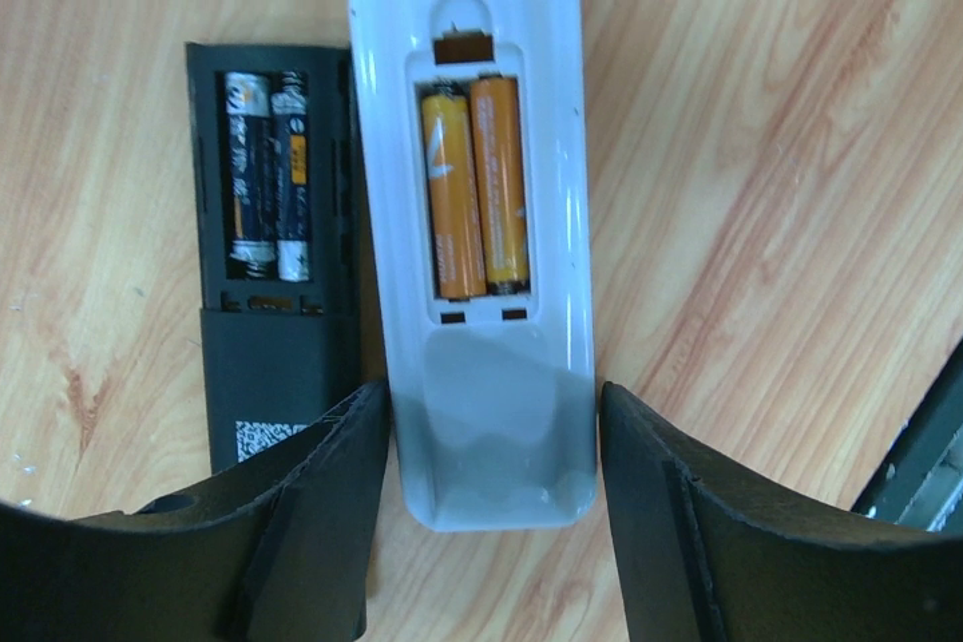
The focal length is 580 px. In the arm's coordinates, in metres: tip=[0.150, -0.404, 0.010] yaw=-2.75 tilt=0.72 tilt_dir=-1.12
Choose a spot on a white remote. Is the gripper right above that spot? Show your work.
White remote: at (496, 442)
Spot straight below the gripper: (493, 394)
Error right in the picture ≈ 0.002 m
Error up in the picture ≈ -0.006 m
Picture right, in the arm's axes = (cos(yaw), sin(yaw)) = (cos(-2.75), sin(-2.75)) = (-0.924, -0.382)
Picture up, in the arm's axes = (-sin(yaw), cos(yaw)) = (0.382, -0.924)
Move = error right × picture right + error up × picture up = 0.002 × (-0.924, -0.382) + (-0.006) × (0.382, -0.924) = (-0.004, 0.005) m
Target = tip + move = (0.150, -0.404) + (-0.004, 0.005) = (0.146, -0.399) m
Length of the move = √((-0.004)² + 0.005²) = 0.006 m
Lined up (within 0.02 m)? 0.006 < 0.02, so yes
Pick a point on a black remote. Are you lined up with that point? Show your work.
Black remote: at (276, 360)
Spot straight below the gripper: (493, 394)
Error right in the picture ≈ -0.052 m
Error up in the picture ≈ 0.011 m
Picture right, in the arm's axes = (cos(yaw), sin(yaw)) = (cos(-2.75), sin(-2.75)) = (-0.924, -0.382)
Picture up, in the arm's axes = (-sin(yaw), cos(yaw)) = (0.382, -0.924)
Move = error right × picture right + error up × picture up = -0.052 × (-0.924, -0.382) + 0.011 × (0.382, -0.924) = (0.052, 0.010) m
Target = tip + move = (0.150, -0.404) + (0.052, 0.010) = (0.202, -0.394) m
Length of the move = √(0.052² + 0.010²) = 0.053 m
Lined up (within 0.02 m)? 0.053 ≥ 0.02, so no
